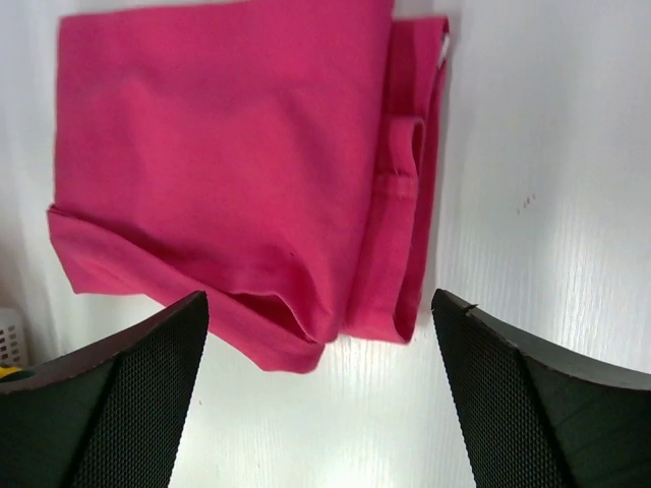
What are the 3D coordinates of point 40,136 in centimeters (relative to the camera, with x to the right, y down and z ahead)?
(-31.6, -12.1, 43.8)

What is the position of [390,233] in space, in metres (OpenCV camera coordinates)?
(0.042, -0.007, 0.249)

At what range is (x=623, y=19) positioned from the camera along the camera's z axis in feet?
0.670

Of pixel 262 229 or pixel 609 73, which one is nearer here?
pixel 609 73

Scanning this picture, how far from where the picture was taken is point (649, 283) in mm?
218

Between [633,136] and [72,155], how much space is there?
1.396ft

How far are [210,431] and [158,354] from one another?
0.338 m

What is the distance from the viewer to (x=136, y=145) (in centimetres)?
33.4

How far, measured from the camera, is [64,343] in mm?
485

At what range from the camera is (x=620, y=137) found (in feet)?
0.697

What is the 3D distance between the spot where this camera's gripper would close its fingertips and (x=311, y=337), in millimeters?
106

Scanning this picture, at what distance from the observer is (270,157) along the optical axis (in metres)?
0.264

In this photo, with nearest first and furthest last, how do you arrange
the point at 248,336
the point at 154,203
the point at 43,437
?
1. the point at 43,437
2. the point at 248,336
3. the point at 154,203

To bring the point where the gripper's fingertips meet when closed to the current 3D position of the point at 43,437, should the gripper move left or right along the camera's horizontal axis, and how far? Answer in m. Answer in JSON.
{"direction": "left", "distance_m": 0.043}

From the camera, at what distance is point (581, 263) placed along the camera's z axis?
0.756 ft

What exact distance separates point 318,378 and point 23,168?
1.391ft

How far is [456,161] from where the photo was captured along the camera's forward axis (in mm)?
251

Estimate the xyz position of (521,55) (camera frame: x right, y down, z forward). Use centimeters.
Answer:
(11.4, -10.9, 22.6)

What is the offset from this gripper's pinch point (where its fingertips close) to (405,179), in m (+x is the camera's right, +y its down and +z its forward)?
(0.051, -0.060, 0.091)

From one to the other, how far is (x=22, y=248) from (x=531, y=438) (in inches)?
23.17

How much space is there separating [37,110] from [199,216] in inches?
10.94

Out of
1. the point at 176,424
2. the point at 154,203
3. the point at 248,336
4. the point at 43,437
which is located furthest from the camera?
the point at 154,203

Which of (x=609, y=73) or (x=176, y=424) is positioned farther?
(x=609, y=73)

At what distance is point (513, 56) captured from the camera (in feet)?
0.748

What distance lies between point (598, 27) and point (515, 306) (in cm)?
16.2

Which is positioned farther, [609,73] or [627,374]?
[609,73]

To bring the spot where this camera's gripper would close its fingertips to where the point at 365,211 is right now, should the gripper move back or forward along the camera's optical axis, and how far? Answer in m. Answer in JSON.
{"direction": "forward", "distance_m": 0.095}
